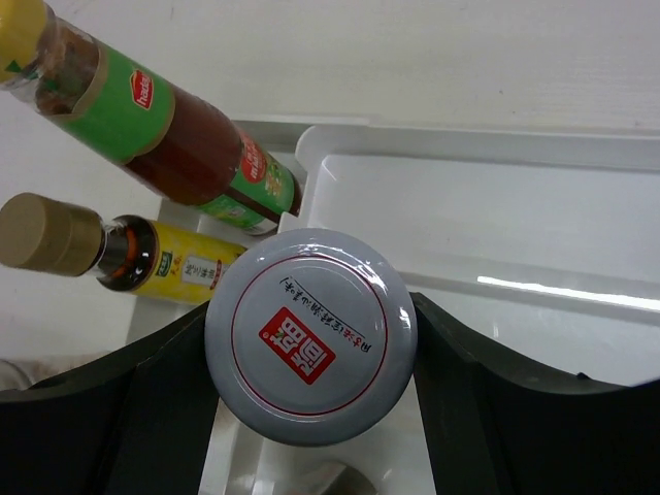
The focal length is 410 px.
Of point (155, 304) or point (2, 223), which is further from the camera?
point (155, 304)

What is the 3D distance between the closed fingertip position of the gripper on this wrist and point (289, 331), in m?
0.038

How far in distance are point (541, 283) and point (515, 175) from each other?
0.064 metres

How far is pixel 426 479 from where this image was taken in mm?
222

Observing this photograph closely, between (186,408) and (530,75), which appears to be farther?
(530,75)

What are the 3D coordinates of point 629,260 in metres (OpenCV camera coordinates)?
(0.157, 0.005, 0.211)

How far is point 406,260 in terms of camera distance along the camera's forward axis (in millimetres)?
248

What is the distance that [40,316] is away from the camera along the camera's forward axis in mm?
343

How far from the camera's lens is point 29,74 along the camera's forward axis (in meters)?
0.122

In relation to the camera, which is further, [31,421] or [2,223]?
[2,223]

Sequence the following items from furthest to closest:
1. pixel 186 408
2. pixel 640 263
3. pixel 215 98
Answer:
1. pixel 215 98
2. pixel 640 263
3. pixel 186 408

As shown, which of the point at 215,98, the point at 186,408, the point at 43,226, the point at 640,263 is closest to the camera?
the point at 186,408

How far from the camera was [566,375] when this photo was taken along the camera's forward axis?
76 millimetres

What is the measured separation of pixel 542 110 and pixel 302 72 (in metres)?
0.169

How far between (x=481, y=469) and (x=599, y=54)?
0.262m

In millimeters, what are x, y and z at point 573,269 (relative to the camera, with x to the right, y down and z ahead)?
(132, 10, 219)

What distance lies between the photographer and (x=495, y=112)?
9.90 inches

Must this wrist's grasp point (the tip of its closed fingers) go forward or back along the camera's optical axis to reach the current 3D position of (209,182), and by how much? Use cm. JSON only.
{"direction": "forward", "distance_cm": 4.5}

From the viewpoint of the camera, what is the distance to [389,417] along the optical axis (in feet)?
0.766

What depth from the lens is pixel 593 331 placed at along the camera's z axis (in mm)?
210

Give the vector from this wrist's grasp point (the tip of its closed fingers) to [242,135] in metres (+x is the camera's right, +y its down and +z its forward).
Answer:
(-0.041, -0.079, 0.061)

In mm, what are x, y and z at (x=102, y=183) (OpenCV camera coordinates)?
(-199, -59, 349)

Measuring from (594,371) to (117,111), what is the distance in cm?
24.9

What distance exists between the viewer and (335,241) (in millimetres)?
116

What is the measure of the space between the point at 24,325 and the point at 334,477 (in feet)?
1.005

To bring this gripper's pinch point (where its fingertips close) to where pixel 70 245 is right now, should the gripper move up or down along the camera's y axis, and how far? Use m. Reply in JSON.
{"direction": "up", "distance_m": 0.021}

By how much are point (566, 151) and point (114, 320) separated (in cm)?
33.1
